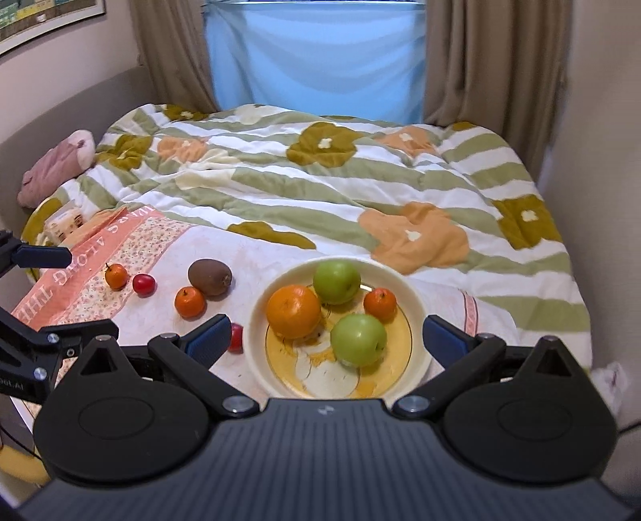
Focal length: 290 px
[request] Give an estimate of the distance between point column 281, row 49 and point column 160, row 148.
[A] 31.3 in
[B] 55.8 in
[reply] [A]
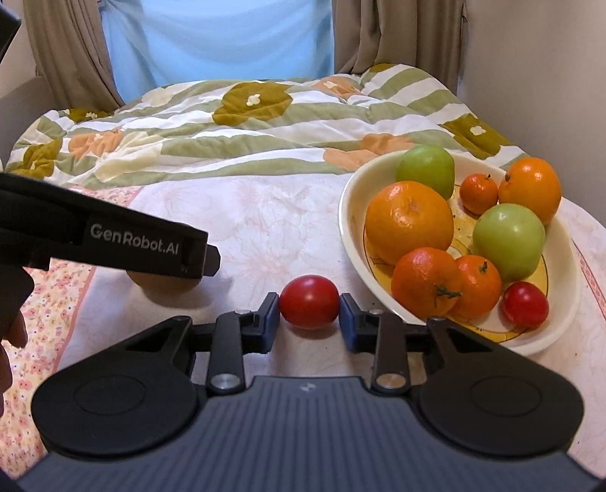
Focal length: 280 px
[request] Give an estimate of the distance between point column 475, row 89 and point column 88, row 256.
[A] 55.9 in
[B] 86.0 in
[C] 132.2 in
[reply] [A]
